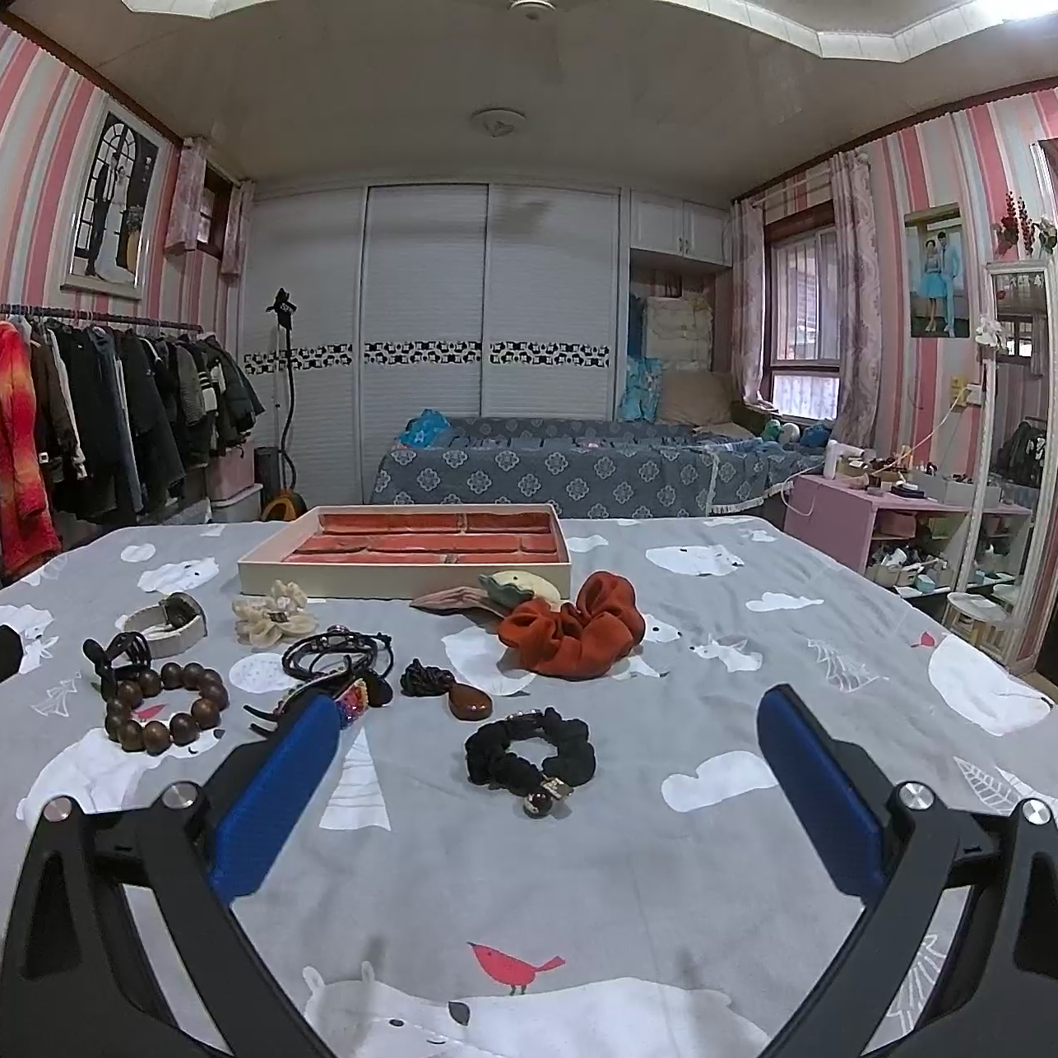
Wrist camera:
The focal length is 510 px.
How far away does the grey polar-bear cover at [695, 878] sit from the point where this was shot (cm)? It's about 17.2 cm away.
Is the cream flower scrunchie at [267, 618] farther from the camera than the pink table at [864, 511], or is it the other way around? The pink table is the farther one.
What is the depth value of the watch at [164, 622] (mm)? The watch at [164, 622] sits about 357 mm away.
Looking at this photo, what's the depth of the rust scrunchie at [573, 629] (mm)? I'd say 361 mm.
